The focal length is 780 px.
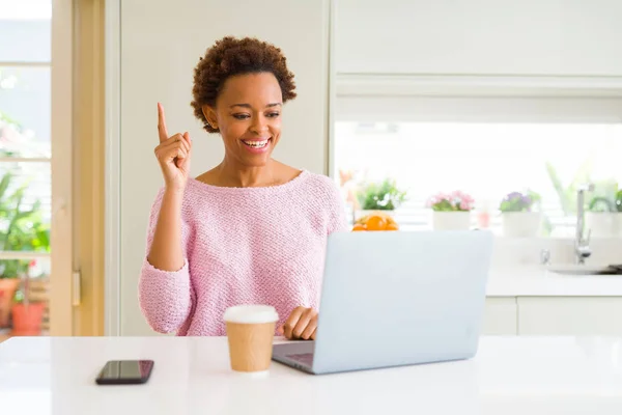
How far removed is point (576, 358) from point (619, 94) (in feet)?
8.27

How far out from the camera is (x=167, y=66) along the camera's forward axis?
2834mm

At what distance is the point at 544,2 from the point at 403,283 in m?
2.24

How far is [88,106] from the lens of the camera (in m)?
3.03

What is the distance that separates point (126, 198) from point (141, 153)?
173 mm

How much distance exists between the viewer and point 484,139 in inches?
145

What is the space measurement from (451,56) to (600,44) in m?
0.62

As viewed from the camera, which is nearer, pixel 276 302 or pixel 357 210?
pixel 276 302

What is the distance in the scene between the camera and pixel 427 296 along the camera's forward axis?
130 centimetres

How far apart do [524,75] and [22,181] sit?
206 cm

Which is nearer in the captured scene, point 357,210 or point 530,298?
point 530,298

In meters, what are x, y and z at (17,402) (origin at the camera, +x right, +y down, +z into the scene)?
(-0.41, 0.27, 1.08)

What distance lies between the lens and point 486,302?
2863mm

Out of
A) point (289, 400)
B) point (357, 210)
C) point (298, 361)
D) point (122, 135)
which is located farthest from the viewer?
point (357, 210)

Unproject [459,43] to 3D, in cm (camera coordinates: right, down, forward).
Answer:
(59, -65, 311)

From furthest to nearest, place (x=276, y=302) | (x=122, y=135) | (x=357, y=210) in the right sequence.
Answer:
(x=357, y=210) → (x=122, y=135) → (x=276, y=302)

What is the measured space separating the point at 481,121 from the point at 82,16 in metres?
1.82

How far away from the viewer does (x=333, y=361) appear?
1.23 meters

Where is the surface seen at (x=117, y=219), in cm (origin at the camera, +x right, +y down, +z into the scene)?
(-70, 4, 282)

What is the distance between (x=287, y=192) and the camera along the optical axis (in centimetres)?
201

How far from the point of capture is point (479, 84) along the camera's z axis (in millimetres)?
3152

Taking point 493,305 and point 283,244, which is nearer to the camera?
point 283,244

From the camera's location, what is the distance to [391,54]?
311 centimetres
